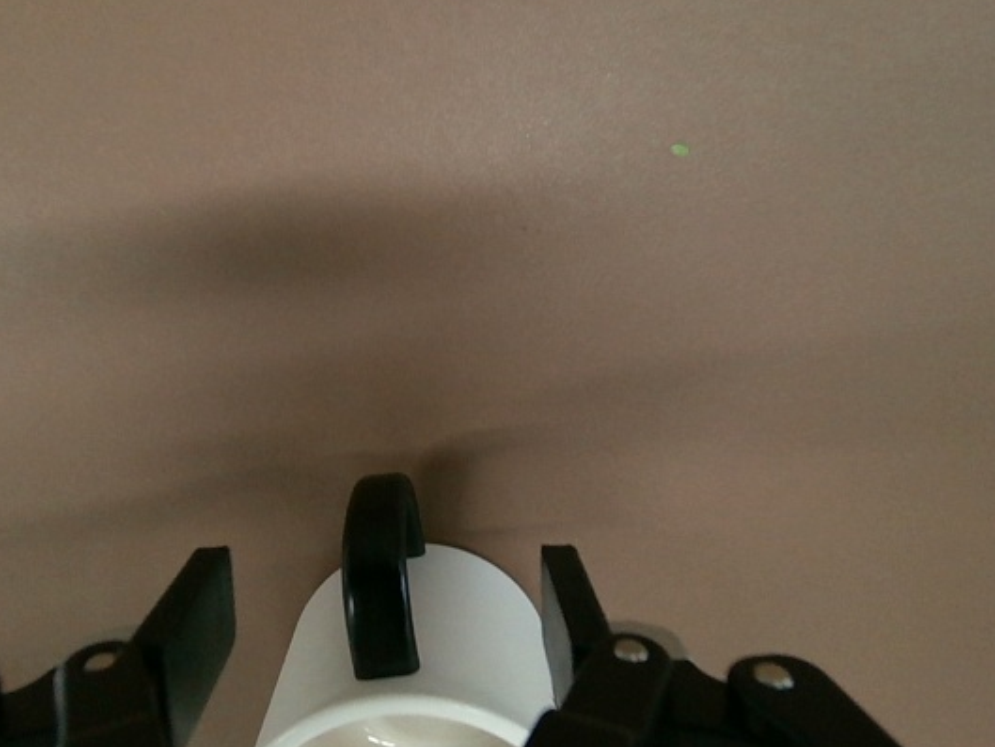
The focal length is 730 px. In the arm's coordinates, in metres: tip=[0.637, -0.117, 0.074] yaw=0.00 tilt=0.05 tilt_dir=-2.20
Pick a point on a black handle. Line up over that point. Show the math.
Black handle: at (384, 580)
Going straight down, the gripper lands at: (393, 527)
Error right in the picture ≈ -0.001 m
Error up in the picture ≈ -0.008 m
Picture right, in the arm's axes = (cos(yaw), sin(yaw)) = (cos(0.00), sin(0.00)) = (1.000, 0.000)
Picture up, in the arm's axes = (-sin(yaw), cos(yaw)) = (0.000, 1.000)
Move = error right × picture right + error up × picture up = -0.001 × (1.000, 0.000) + (-0.008) × (0.000, 1.000) = (-0.001, -0.008) m
Goal = tip + move = (0.637, -0.117) + (-0.001, -0.008) = (0.636, -0.125) m
Length of the move = √((-0.001)² + (-0.008)²) = 0.008 m
Lined up before the move (within 0.02 m)? 0.008 < 0.02, so yes
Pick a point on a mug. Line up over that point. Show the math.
Mug: at (476, 646)
Going straight down, the gripper lands at: (393, 527)
Error right in the picture ≈ 0.022 m
Error up in the picture ≈ -0.035 m
Picture right, in the arm's axes = (cos(yaw), sin(yaw)) = (cos(0.00), sin(0.00)) = (1.000, 0.000)
Picture up, in the arm's axes = (-sin(yaw), cos(yaw)) = (0.000, 1.000)
Move = error right × picture right + error up × picture up = 0.022 × (1.000, 0.000) + (-0.035) × (0.000, 1.000) = (0.022, -0.035) m
Goal = tip + move = (0.637, -0.117) + (0.022, -0.035) = (0.659, -0.152) m
Length of the move = √(0.022² + (-0.035)²) = 0.041 m
Lined up before the move (within 0.02 m)? 0.041 ≥ 0.02, so no
